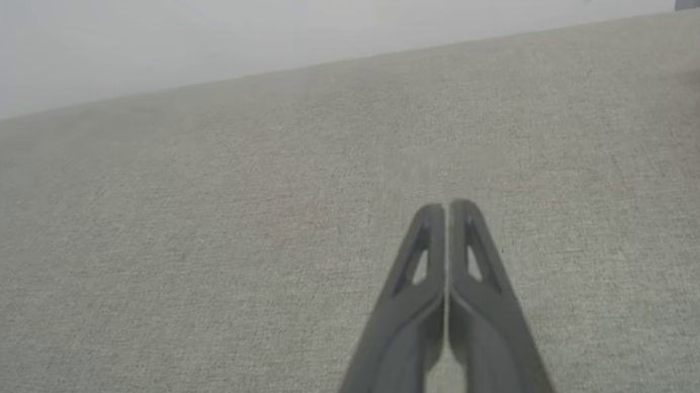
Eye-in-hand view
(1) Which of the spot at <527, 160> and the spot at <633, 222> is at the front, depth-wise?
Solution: The spot at <633, 222>.
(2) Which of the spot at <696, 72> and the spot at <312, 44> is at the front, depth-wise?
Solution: The spot at <696, 72>.
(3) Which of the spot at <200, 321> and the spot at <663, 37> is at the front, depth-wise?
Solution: The spot at <200, 321>.
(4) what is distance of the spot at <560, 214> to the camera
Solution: 235 millimetres.
